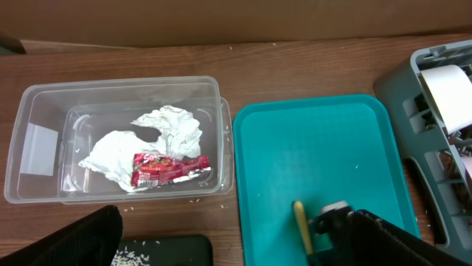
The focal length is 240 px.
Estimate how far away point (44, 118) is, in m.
0.41
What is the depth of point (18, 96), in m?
0.49
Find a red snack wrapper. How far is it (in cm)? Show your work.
Location: (159, 170)
Endpoints: (133, 170), (209, 170)
Size in pixels = 209 - 133 = 76 px
True size ≈ 13.0 cm
Distance from the camera = focal length · true size / size in pixels = 240 · 13.0 / 76 = 41.1 cm
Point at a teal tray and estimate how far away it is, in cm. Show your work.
Location: (315, 146)
Endpoints: (238, 189), (403, 171)
Size in pixels = √((403 - 238)² + (189 - 171)²) = 166 px
True size ≈ 30.5 cm
Distance from the camera = focal length · true size / size in pixels = 240 · 30.5 / 166 = 44.1 cm
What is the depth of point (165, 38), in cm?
49.9
